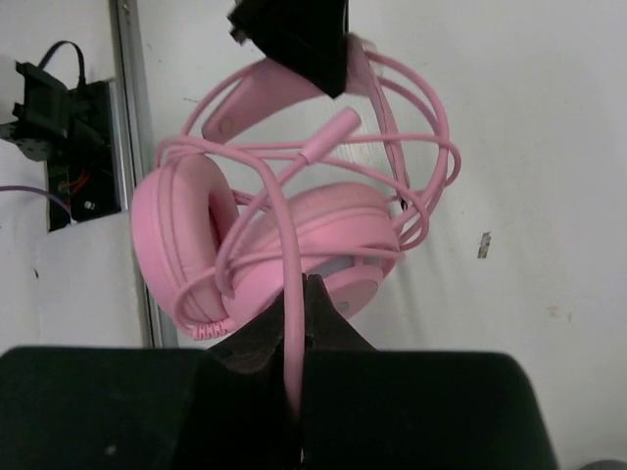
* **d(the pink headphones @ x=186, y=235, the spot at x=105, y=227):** 0.389 m.
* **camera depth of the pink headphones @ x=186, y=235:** 0.196 m.
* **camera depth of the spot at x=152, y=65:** 0.550 m.
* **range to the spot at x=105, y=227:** 0.515 m.
